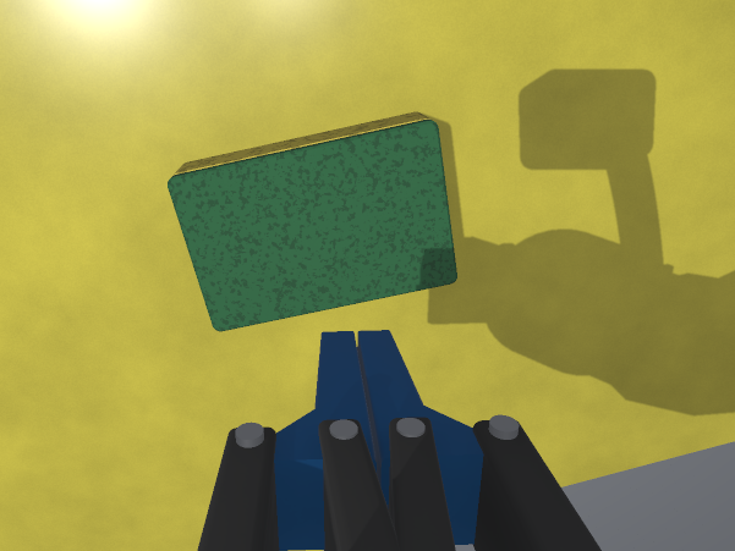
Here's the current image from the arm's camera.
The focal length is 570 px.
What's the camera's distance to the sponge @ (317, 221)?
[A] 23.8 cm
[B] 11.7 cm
A
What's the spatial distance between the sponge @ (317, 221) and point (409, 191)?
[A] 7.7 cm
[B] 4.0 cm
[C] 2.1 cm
B
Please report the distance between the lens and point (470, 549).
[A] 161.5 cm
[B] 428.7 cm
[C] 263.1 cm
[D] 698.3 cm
A
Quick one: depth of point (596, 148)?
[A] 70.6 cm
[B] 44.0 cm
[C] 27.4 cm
C
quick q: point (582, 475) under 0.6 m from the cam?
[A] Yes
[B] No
A
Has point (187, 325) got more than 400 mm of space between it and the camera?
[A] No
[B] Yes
A
